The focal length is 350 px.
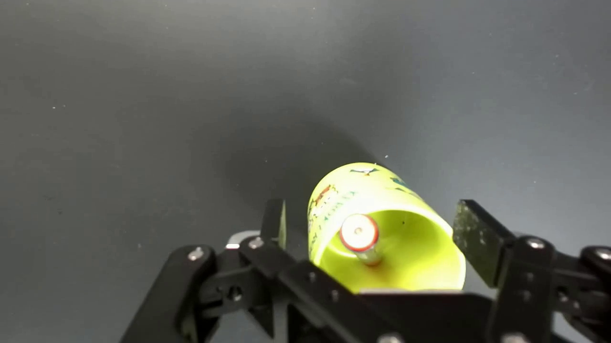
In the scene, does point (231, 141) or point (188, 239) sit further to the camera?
point (188, 239)

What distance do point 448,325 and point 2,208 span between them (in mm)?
337

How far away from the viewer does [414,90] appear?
0.261 metres

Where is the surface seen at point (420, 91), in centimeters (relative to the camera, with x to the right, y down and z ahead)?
(8.4, -6.1, 26.2)

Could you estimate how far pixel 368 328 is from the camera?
7.3 centimetres

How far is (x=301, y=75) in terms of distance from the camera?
0.841 feet

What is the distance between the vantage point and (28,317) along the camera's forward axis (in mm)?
306

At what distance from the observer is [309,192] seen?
0.281m

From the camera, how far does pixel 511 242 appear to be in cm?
12.3

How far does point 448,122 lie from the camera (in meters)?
0.268

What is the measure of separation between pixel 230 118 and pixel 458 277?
0.186 metres

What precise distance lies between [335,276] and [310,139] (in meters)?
0.103

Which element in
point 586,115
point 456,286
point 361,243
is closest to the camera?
point 361,243

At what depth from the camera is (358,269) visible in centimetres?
26.2

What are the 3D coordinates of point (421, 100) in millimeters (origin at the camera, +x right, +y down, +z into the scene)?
(86, -55, 263)

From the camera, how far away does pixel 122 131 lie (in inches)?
10.40

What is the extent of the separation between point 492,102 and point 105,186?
1.003 feet

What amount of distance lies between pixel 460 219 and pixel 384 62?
14.2 centimetres

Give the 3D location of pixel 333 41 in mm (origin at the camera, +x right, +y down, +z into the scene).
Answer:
(19, -95, 250)

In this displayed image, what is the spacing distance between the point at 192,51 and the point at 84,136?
0.106 metres

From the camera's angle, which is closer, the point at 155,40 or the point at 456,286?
the point at 456,286

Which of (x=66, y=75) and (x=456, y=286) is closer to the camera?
(x=456, y=286)

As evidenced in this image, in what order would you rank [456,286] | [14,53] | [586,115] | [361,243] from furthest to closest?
[586,115]
[14,53]
[456,286]
[361,243]
